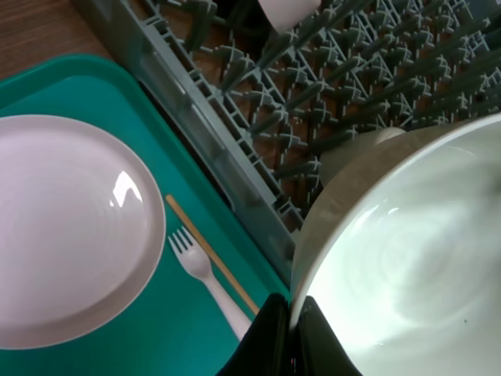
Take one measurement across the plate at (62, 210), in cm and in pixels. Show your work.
True size ≈ 18.5 cm
Edges: (60, 117), (60, 342)
Size in pixels = 342 - 117 = 225 px
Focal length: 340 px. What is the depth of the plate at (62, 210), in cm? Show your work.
Distance from the camera = focal length × true size / size in pixels = 340 × 18.5 / 225 = 28.0 cm
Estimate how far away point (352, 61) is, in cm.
39.9
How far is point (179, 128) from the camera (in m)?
0.327
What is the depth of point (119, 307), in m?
0.293
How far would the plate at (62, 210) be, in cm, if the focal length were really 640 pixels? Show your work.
Distance from the camera = focal length × true size / size in pixels = 640 × 18.5 / 225 = 52.6 cm
